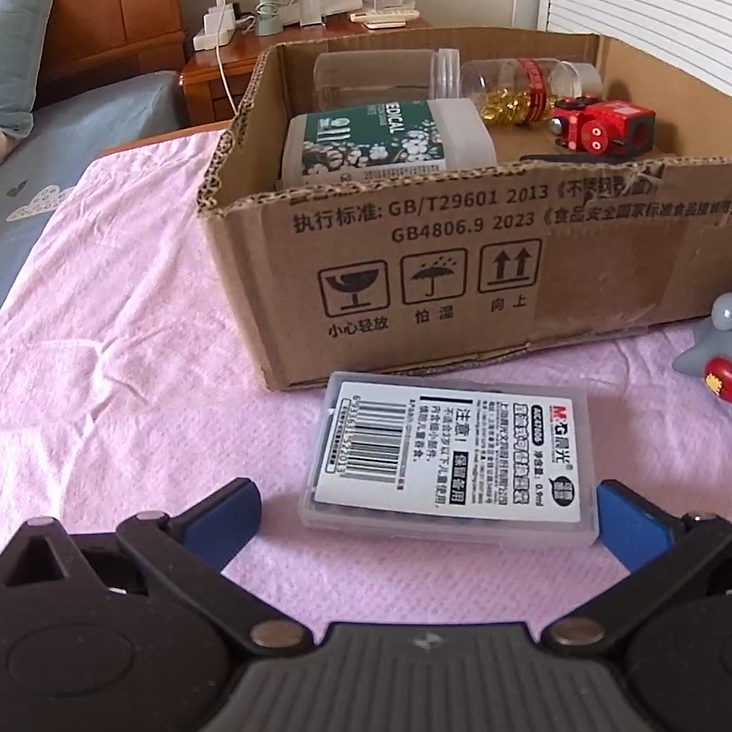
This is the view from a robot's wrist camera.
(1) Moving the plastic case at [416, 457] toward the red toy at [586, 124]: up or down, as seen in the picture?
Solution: up
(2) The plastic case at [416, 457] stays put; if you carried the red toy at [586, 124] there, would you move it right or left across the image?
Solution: left
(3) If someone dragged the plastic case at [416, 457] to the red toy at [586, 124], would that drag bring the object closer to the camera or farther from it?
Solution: farther
